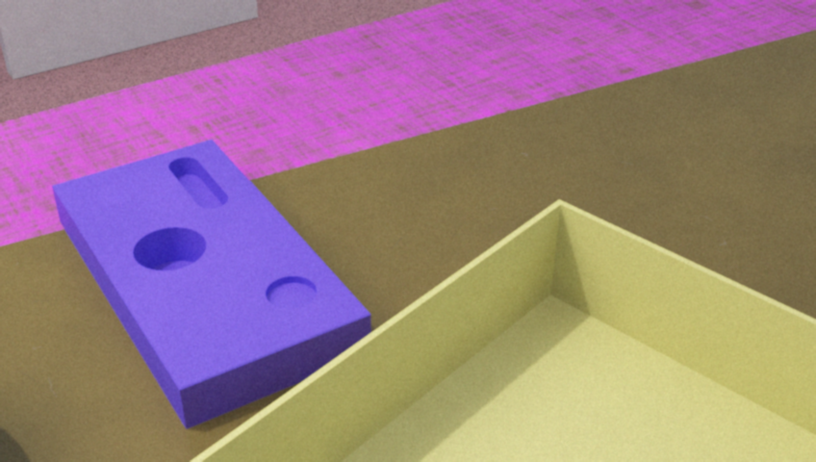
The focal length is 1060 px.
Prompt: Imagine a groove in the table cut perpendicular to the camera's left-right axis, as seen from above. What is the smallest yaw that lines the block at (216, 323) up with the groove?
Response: 32 deg

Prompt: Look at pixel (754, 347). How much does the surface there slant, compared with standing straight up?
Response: 0 deg

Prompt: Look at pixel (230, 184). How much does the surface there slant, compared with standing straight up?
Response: 90 deg

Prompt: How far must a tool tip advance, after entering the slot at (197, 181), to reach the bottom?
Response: 1.0 cm

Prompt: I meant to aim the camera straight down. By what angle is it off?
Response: 54 deg

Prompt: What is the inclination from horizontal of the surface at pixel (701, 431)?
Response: 0 deg

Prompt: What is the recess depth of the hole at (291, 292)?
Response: 0.4 cm

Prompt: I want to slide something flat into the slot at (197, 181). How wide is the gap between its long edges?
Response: 1.4 cm

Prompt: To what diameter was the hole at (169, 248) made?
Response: 3.0 cm

